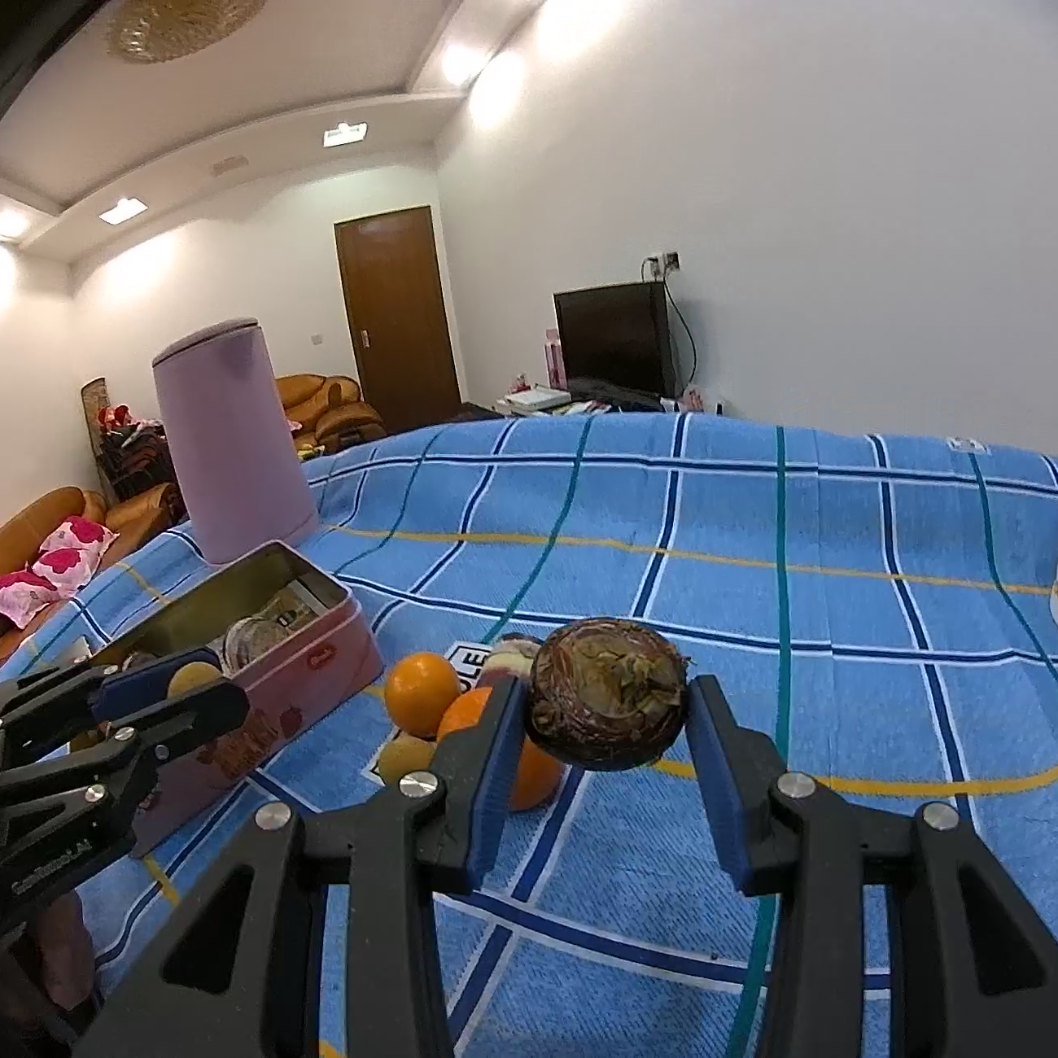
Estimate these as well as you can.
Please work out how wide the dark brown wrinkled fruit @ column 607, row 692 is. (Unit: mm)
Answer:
It measures about 36 millimetres.
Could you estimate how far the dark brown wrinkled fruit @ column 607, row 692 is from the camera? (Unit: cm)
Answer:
Around 10.8 centimetres.
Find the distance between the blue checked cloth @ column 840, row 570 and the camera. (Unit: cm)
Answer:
Somewhere near 28.4 centimetres.
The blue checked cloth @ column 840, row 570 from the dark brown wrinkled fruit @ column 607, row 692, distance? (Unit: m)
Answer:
About 0.229 metres apart.
